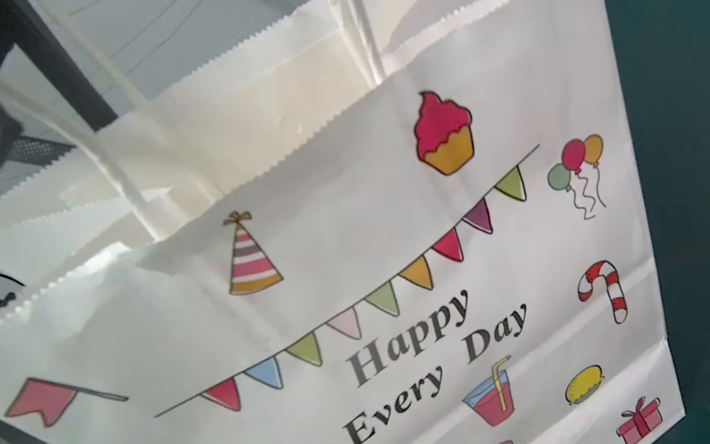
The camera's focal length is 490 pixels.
Question: Which is the far one, the bag seen at (387, 321) or the spot at pixel (256, 211)?
A. the bag seen at (387, 321)
B. the spot at pixel (256, 211)
Answer: A

Question: Need depth of the spot at pixel (281, 398) from the camera.
A. 7.3 inches
B. 11.3 inches
Answer: A

Question: How much farther away does the spot at pixel (287, 415) sit than the spot at pixel (532, 62)?
A. 0.4 inches
B. 2.1 inches
C. 1.2 inches
D. 0.7 inches
Answer: C

Question: Checking: how far is the spot at pixel (182, 344) from my camera right now?
A. 3.1 inches
B. 0.7 inches
C. 6.7 inches
D. 1.5 inches
Answer: C

Question: Estimate depth: the spot at pixel (508, 119).
A. 9.3 inches
B. 6.5 inches
C. 4.5 inches
D. 13.3 inches
Answer: B

Question: Quick one: depth of the spot at pixel (257, 351)?
A. 6.9 inches
B. 2.7 inches
C. 11.1 inches
D. 4.3 inches
Answer: A

Question: what is distance between the bag seen at (387, 321) and the spot at pixel (532, 62)
A. 8.2 inches
B. 36.7 inches
C. 3.9 inches
D. 17.3 inches
Answer: C

